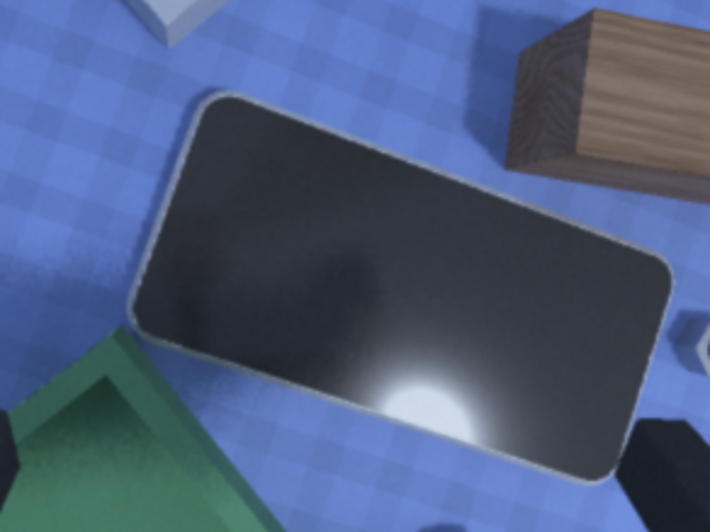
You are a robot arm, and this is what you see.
Input: What's the z-distance of the spot at (x=188, y=76) from the camera? Use cm.
Output: 16.6 cm
Input: What's the z-distance of the phone at (x=399, y=290) from the camera? Use cm.
Output: 17.5 cm
Input: What's the z-distance of the spot at (x=346, y=309) from the camera? Use cm.
Output: 17.1 cm
Input: What's the z-distance of the spot at (x=142, y=251) from the camera? Use cm.
Output: 16.4 cm
Input: What's the z-distance of the spot at (x=205, y=406) from the camera? Use cm.
Output: 17.0 cm
Input: What's the z-distance of the spot at (x=363, y=334) from the camera? Use cm.
Output: 17.3 cm
Input: Relative to the camera, is the spot at (x=134, y=300) nearer than the spot at (x=699, y=394)? True or false?
Output: true
